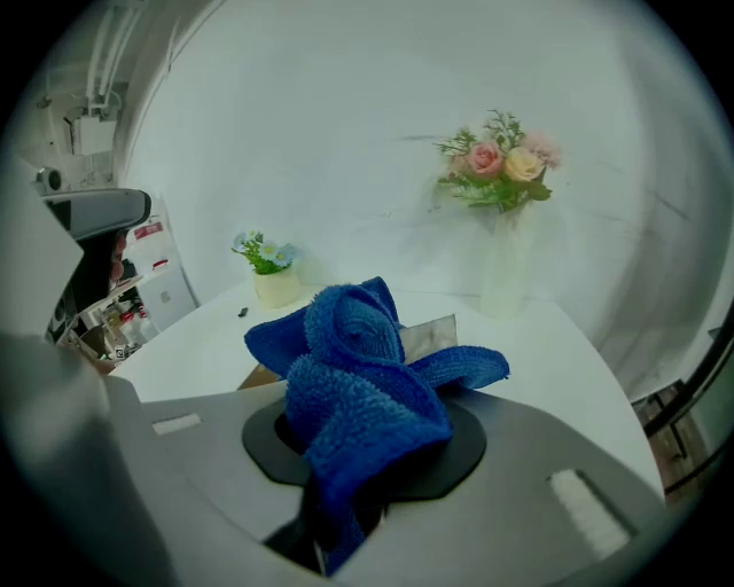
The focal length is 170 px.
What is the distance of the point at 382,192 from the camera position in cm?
30.8

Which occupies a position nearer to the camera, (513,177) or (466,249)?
(513,177)

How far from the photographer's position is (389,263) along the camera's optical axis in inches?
14.47

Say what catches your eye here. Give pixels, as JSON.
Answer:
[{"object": "blue cloth", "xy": [356, 385]}]

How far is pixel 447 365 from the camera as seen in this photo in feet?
0.228

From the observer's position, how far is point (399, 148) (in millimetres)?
263

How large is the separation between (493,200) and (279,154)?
0.446 meters

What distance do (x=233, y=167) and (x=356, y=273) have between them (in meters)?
0.488

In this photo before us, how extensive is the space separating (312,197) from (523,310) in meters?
0.503

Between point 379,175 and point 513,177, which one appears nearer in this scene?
point 513,177

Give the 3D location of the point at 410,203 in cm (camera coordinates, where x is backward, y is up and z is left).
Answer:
(-30.3, 15.7, -7.9)

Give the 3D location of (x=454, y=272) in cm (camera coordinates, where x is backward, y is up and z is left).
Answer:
(-33.3, 2.9, -17.8)

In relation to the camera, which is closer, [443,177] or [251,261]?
[443,177]

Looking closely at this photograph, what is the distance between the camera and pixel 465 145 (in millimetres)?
163

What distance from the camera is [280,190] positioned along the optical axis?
14.38 inches

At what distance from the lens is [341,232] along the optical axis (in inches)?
14.52

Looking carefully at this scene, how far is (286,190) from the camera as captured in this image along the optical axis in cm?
36.1

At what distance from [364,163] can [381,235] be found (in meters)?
0.148
